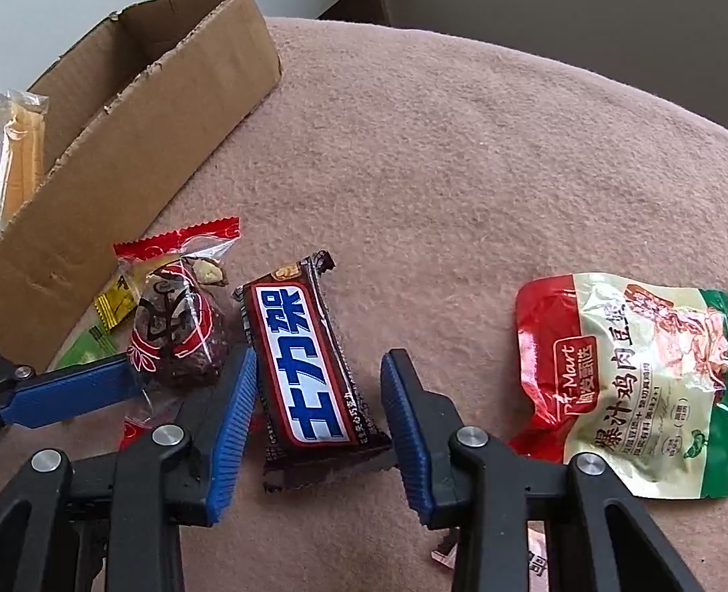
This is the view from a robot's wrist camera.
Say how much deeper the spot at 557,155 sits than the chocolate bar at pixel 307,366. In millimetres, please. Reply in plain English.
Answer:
Approximately 45 millimeters.
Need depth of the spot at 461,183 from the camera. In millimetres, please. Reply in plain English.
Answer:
About 157 millimeters from the camera.
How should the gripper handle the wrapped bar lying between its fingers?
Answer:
It should close gently on the long sides of the bar, so that the contents are not crushed and the wrapper is not torn.
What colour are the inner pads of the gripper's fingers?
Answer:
Blue
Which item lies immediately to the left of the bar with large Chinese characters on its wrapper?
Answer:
A partly transparent packet with a red top edge and dark contents lies immediately to the left of the bar.
